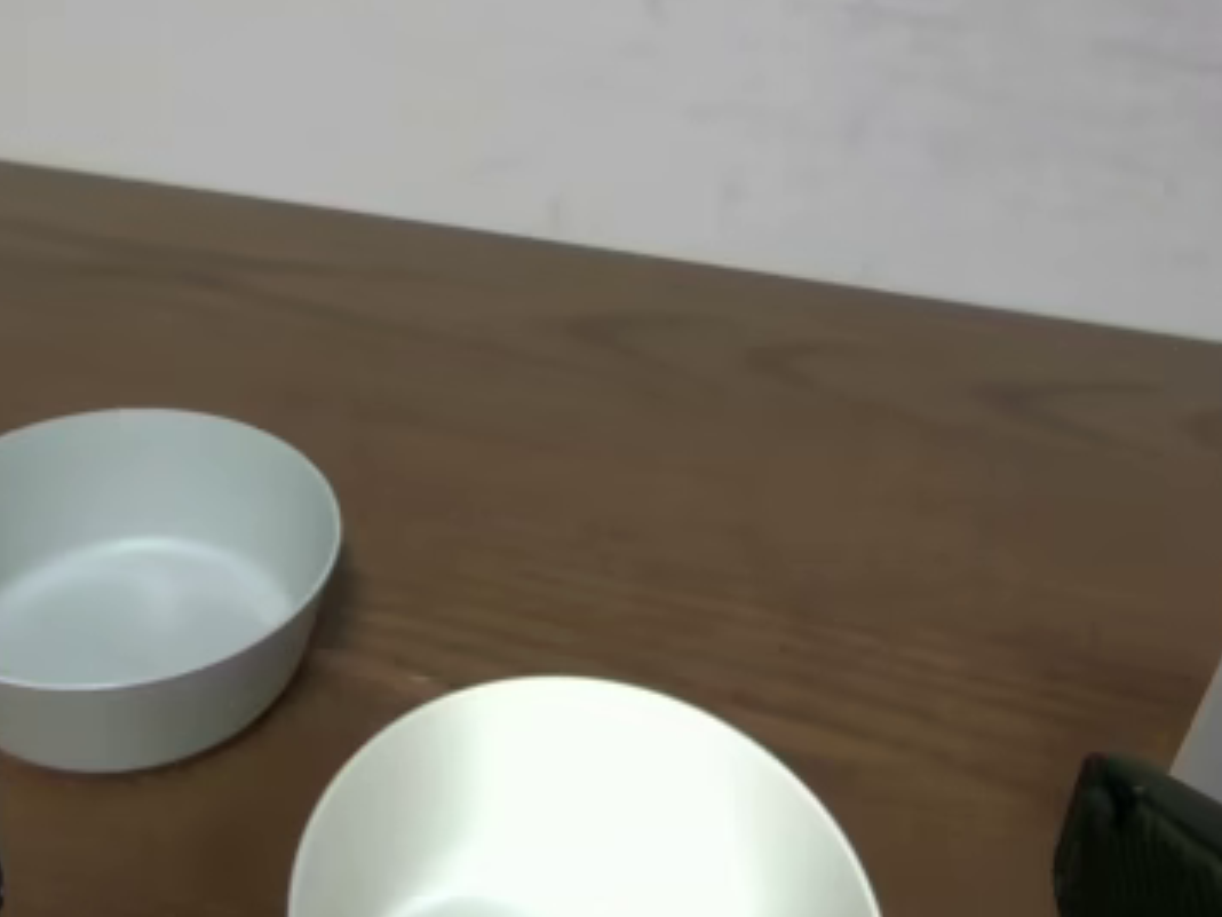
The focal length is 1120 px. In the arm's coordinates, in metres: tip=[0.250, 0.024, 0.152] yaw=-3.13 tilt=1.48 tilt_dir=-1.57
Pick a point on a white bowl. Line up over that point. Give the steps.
White bowl: pixel (592, 863)
Where the gripper would land: below the image
Gap right in the image ≈ 0.037 m
Gap up in the image ≈ 0.115 m
Image right, in the arm's axes = (cos(yaw), sin(yaw)) = (cos(-3.13), sin(-3.13)) = (-1.000, -0.012)
Image up, in the arm's axes = (-sin(yaw), cos(yaw)) = (0.012, -1.000)
Move = gap right * image right + gap up * image up = 0.037 * (-1.000, -0.012) + 0.115 * (0.012, -1.000) = (-0.036, -0.115) m
Target = tip + move = (0.250, 0.024) + (-0.036, -0.115) = (0.214, -0.091) m
Length of the move = sqrt((-0.036)^2 + (-0.115)^2) = 0.121 m
Lined up already (within 0.02 m)? 0.121 >= 0.02, so no
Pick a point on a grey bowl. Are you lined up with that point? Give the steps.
Grey bowl: pixel (111, 585)
Where the gripper would land: below the image
Gap right in the image ≈ -0.109 m
Gap up in the image ≈ 0.208 m
Image right, in the arm's axes = (cos(yaw), sin(yaw)) = (cos(-3.13), sin(-3.13)) = (-1.000, -0.012)
Image up, in the arm's axes = (-sin(yaw), cos(yaw)) = (0.012, -1.000)
Move = gap right * image right + gap up * image up = -0.109 * (-1.000, -0.012) + 0.208 * (0.012, -1.000) = (0.111, -0.207) m
Target = tip + move = (0.250, 0.024) + (0.111, -0.207) = (0.361, -0.183) m
Length of the move = sqrt(0.111^2 + (-0.207)^2) = 0.235 m
Lined up (within 0.02 m)? 0.235 >= 0.02, so no
